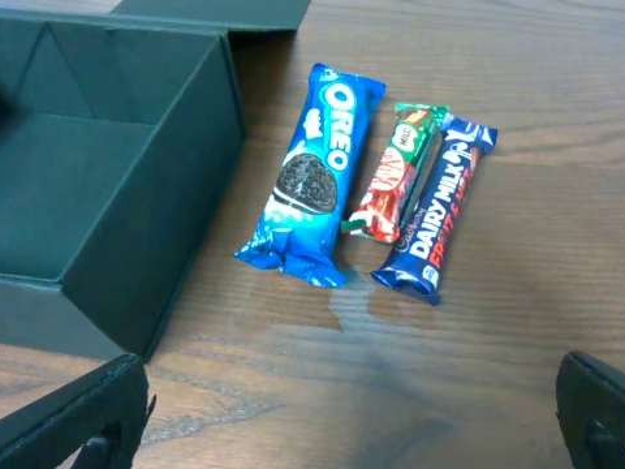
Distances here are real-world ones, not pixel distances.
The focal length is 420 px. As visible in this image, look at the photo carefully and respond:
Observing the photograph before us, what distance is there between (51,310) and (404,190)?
7.21 inches

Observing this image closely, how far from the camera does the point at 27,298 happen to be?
0.170 m

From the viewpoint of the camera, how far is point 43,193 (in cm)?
29.4

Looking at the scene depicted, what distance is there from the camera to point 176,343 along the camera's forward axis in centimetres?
22.9

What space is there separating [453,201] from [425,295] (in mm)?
61

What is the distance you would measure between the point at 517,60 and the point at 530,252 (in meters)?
0.220

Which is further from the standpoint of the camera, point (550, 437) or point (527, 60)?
point (527, 60)

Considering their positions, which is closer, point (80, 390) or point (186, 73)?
point (80, 390)

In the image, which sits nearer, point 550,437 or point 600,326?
point 550,437

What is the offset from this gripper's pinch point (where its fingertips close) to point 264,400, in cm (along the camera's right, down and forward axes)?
(-3.0, 4.6, 11.3)

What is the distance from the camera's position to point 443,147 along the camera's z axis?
274 millimetres

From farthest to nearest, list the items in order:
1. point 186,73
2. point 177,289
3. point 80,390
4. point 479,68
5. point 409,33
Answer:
point 409,33 → point 479,68 → point 186,73 → point 177,289 → point 80,390

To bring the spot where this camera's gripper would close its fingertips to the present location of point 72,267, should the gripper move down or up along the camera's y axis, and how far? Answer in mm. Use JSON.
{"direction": "up", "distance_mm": 22}

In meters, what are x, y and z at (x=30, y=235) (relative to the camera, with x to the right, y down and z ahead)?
(-0.173, 0.000, 0.273)

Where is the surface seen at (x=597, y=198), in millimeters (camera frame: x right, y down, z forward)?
(194, -24, 272)

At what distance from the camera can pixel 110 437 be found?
0.089 meters

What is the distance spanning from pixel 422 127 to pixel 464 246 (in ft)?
0.291

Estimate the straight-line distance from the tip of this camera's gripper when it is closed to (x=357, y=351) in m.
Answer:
0.129

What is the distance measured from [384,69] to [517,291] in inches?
9.15

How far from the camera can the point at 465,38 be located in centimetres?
40.2

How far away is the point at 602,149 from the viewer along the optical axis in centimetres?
30.0

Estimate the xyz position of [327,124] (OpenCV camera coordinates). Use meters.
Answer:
(0.010, -0.070, 0.268)

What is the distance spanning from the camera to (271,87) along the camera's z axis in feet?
1.188

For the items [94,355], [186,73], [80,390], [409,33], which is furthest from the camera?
[409,33]

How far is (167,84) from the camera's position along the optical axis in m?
0.295

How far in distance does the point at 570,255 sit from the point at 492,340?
0.081 meters

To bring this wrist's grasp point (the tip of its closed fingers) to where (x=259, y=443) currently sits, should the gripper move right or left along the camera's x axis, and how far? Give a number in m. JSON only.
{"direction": "left", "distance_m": 0.031}
